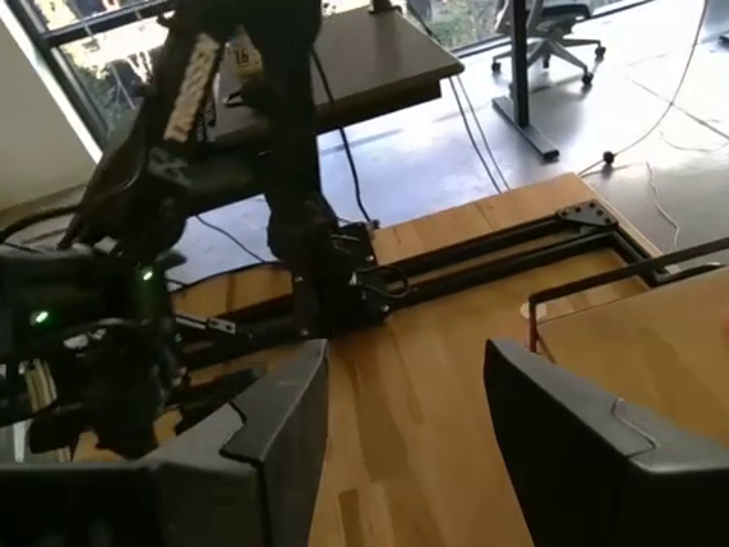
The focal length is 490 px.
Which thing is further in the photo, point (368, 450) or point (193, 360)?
point (193, 360)

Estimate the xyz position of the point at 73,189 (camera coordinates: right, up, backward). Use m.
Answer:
(-2.013, 0.584, -3.396)

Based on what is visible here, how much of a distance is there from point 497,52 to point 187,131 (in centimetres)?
345.9

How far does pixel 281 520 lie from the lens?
0.066m

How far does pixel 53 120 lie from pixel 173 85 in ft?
11.184

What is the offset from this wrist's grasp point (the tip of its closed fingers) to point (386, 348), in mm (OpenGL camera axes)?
(16, -74, -496)

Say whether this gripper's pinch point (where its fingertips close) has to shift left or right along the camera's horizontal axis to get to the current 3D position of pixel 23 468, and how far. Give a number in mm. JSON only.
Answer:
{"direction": "left", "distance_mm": 36}

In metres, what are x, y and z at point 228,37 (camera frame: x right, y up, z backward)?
(-0.116, 0.202, -0.419)

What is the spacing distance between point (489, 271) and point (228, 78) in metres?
0.760

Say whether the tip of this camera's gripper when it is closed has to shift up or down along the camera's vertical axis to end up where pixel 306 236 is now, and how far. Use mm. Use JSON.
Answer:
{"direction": "up", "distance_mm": 61}

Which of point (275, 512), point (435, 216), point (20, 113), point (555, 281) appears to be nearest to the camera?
point (275, 512)

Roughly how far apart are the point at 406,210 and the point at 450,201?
0.210 metres

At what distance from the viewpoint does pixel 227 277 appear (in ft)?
2.589

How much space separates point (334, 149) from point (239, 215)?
7.060 ft

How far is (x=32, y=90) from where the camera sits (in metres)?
3.013

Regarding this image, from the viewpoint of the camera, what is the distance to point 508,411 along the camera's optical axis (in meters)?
0.093

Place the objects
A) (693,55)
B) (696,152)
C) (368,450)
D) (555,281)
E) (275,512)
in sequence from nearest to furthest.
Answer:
(275,512) → (368,450) → (555,281) → (696,152) → (693,55)

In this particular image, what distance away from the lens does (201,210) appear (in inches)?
36.31

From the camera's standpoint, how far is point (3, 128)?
3.095 metres

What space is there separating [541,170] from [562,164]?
3.96 inches

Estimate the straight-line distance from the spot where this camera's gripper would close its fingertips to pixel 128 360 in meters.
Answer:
0.329

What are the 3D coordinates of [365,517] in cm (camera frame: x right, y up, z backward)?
(0.1, -22.8, -45.8)

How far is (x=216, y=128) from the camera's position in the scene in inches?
37.20

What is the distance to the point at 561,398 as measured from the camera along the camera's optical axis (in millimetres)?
76

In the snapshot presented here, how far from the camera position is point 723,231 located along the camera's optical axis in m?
1.764

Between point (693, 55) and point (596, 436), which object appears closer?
point (596, 436)

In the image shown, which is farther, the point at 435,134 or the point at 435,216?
the point at 435,134
